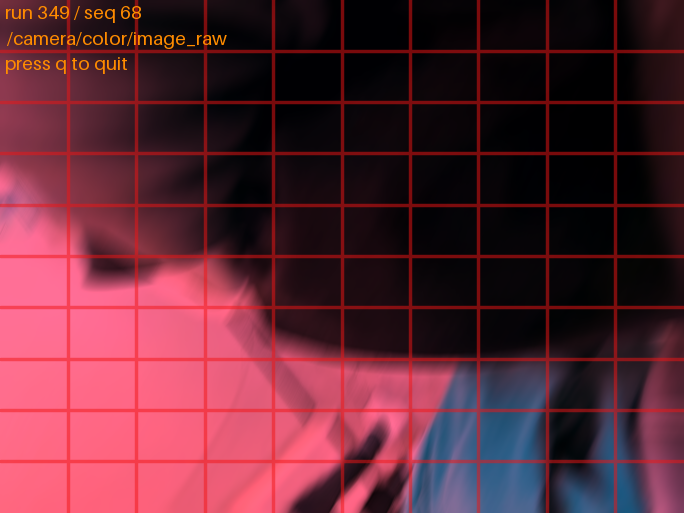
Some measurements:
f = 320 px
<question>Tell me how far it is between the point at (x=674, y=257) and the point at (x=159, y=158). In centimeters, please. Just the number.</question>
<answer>15.2</answer>
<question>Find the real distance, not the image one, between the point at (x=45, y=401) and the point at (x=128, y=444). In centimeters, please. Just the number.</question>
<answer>35.7</answer>
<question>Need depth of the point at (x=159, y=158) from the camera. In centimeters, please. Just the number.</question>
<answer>9.9</answer>
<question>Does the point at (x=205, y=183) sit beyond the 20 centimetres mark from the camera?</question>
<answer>No</answer>
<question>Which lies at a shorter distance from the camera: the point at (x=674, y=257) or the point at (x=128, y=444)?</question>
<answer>point at (x=674, y=257)</answer>
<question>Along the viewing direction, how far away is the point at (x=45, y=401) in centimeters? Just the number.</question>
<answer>121.3</answer>
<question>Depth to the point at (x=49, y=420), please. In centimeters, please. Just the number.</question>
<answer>120.7</answer>
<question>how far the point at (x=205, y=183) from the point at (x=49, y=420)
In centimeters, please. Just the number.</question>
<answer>164.3</answer>
